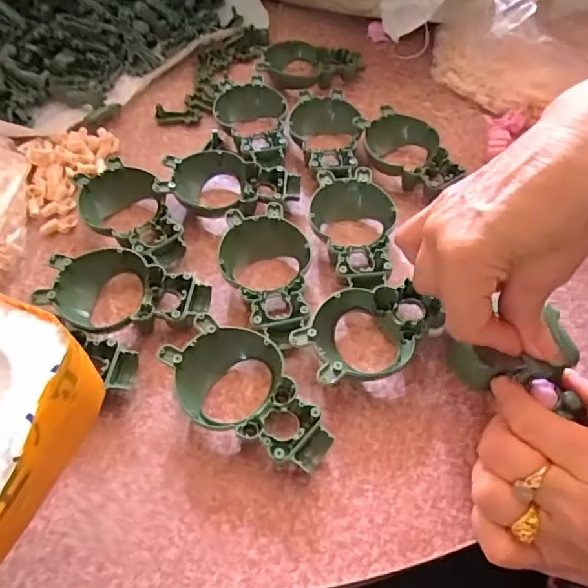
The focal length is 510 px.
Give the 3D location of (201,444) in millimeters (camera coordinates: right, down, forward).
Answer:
(-51, 83, 283)

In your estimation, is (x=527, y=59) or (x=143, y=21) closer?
(x=527, y=59)

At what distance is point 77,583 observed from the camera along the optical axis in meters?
0.244

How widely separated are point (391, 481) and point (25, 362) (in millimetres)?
195

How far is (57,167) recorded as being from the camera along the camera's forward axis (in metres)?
0.406

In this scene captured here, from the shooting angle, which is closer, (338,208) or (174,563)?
(174,563)

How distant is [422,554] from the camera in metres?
0.251

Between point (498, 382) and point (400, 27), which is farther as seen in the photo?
point (400, 27)

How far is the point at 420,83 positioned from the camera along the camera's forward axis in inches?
19.76

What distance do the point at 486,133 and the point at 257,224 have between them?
0.226m

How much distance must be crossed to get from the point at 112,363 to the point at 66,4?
0.427 meters

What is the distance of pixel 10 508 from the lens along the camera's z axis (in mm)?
135

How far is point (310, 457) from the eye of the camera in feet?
0.871

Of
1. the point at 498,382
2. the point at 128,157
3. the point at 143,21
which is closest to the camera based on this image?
the point at 498,382

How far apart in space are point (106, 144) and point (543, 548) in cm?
41.0

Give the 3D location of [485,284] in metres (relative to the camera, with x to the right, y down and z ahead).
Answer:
(0.088, -0.004, 0.236)

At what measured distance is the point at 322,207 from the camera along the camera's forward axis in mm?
379

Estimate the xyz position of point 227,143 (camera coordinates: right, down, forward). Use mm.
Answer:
(-57, -129, 439)

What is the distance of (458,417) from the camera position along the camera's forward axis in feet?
0.963

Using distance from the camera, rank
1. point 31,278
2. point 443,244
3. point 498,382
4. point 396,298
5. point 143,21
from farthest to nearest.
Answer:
point 143,21
point 31,278
point 396,298
point 498,382
point 443,244

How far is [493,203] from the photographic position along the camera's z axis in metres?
0.230

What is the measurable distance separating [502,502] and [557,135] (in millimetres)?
169

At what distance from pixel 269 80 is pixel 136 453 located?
0.349 meters
